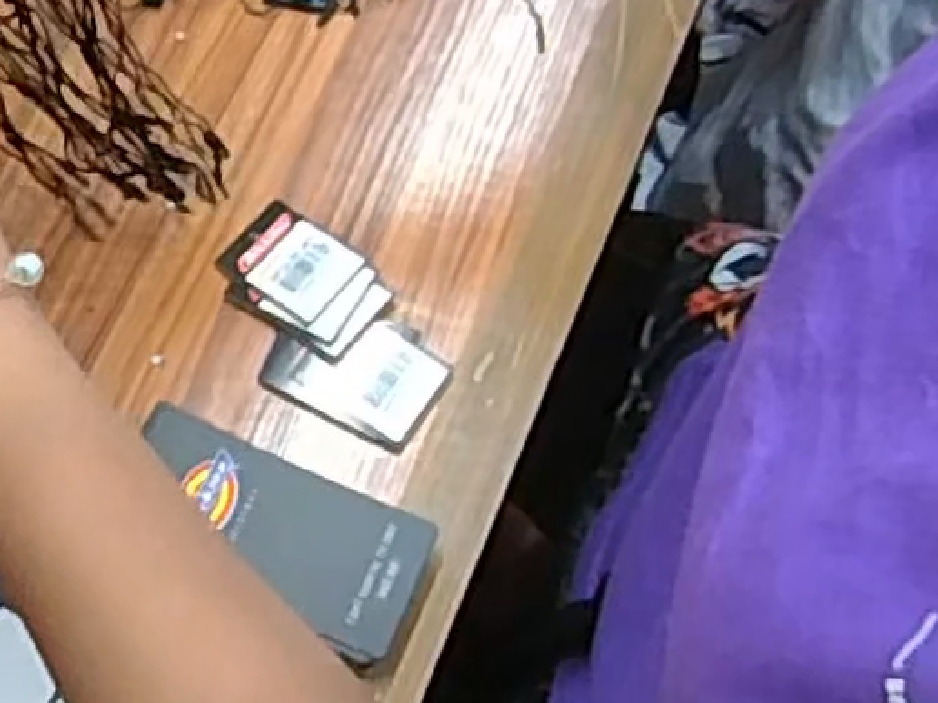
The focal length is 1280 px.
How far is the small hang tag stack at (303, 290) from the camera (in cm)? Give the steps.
Edge pixels: (235, 238), (372, 322)
True size ≈ 6.2 cm
Size in pixels = √((372 − 235)² + (322 − 238)²) = 161 px
Distance from the camera = focal length × true size ÷ size in pixels = 1280 × 6.2 ÷ 161 = 49.3 cm
